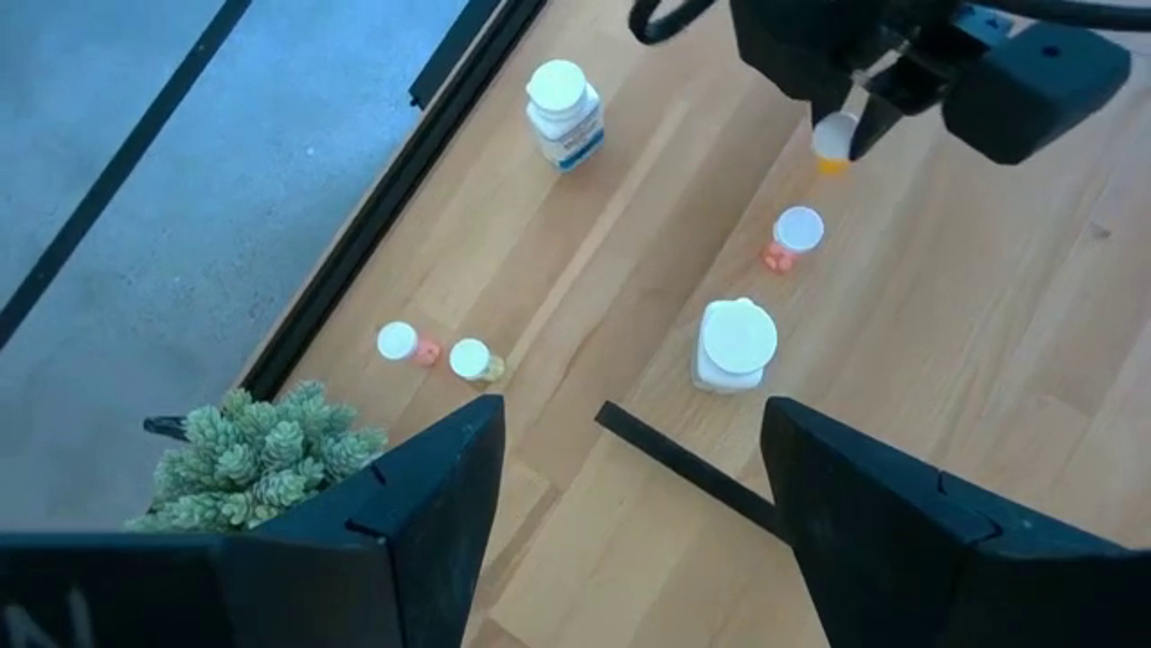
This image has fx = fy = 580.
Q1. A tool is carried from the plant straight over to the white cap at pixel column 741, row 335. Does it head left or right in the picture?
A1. right

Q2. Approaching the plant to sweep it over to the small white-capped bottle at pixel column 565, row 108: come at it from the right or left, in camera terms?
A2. left

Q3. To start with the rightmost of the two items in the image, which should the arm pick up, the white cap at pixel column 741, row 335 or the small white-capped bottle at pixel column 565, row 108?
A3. the white cap

